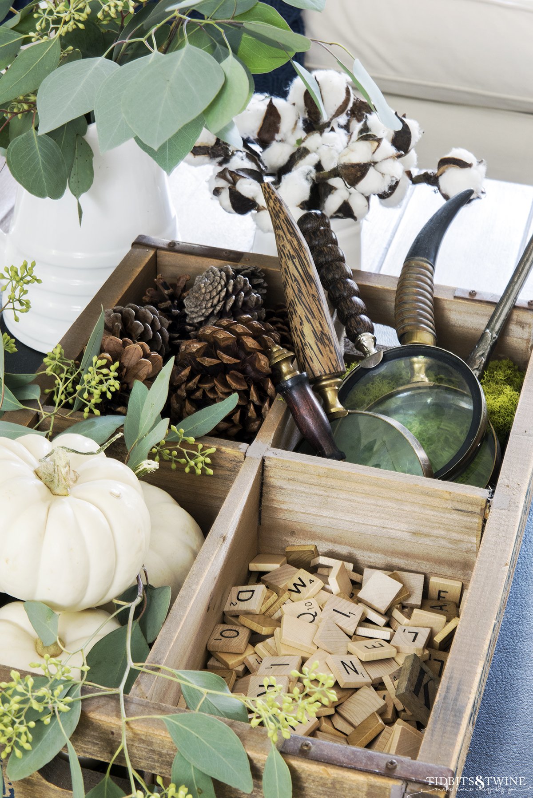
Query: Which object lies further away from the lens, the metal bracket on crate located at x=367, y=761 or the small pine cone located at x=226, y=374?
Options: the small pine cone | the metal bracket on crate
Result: the small pine cone
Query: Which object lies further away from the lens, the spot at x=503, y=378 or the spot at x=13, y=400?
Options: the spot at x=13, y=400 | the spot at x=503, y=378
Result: the spot at x=503, y=378
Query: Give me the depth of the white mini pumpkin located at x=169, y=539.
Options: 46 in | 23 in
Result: 23 in
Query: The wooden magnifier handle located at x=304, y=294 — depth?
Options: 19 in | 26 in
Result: 26 in
